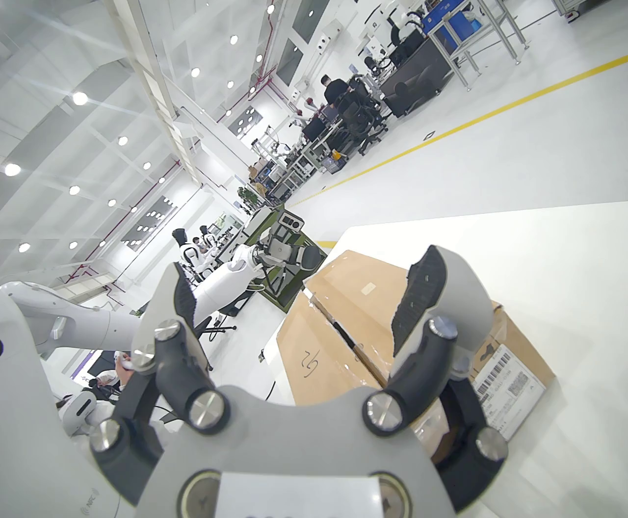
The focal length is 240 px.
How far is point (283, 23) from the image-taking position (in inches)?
222.95

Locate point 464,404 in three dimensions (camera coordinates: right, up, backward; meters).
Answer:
(0.050, -0.048, -0.067)

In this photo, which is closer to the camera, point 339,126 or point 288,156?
point 339,126

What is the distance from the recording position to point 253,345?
2.46 meters

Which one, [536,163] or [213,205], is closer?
[536,163]

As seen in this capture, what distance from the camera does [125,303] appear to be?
566.0 centimetres

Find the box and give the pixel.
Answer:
(344, 314)

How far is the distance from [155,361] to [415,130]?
4028mm

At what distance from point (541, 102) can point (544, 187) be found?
0.99 metres

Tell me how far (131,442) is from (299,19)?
319.83 inches

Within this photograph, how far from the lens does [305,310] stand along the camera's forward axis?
1.515 feet

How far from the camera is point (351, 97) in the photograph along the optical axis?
4.21 metres

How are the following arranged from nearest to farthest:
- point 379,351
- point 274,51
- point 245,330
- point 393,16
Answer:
point 379,351, point 245,330, point 393,16, point 274,51

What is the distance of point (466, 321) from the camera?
0.07 m

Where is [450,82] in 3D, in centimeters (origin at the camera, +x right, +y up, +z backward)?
(232.9, 263.0, -344.2)

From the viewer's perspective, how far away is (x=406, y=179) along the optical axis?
252.5 cm

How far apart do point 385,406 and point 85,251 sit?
26.592 ft

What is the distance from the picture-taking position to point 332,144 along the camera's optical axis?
5042 millimetres
